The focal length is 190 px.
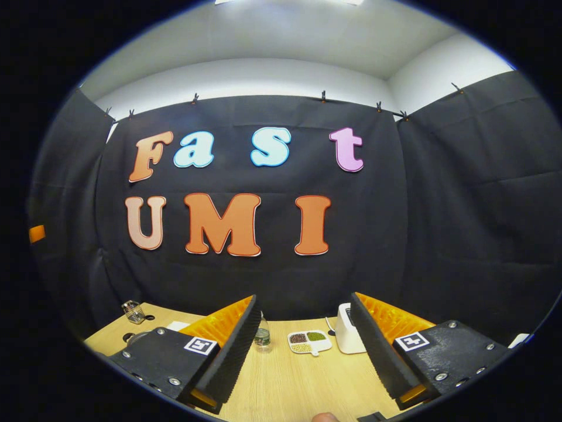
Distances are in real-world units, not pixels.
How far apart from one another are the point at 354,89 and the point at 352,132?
3.456 feet

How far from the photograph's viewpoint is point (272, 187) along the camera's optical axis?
85.6cm

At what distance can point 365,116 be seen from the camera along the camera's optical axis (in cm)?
91.5

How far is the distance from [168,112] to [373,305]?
1.384m

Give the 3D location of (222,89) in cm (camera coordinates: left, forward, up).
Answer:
(48.9, 111.9, 106.1)

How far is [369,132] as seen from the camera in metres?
0.913

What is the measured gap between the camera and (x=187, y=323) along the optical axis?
0.642 m

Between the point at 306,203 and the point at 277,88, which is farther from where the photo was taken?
the point at 277,88

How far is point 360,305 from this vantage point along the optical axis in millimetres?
114

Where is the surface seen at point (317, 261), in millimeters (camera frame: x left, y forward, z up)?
(-169, 858, -276)

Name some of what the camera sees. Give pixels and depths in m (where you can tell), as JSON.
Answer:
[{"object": "water bottle", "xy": [261, 335]}, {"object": "glass jar", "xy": [132, 312]}, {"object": "toaster", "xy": [348, 336], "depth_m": 0.434}]

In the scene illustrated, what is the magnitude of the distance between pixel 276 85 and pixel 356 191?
1217 millimetres

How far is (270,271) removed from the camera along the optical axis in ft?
2.764

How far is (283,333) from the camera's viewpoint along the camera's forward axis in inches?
24.88

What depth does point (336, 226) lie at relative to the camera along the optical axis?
872 millimetres

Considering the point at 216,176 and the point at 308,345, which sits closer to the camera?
the point at 308,345

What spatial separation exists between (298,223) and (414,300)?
30.35 inches

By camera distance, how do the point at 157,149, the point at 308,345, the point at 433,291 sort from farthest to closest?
the point at 157,149 > the point at 433,291 > the point at 308,345
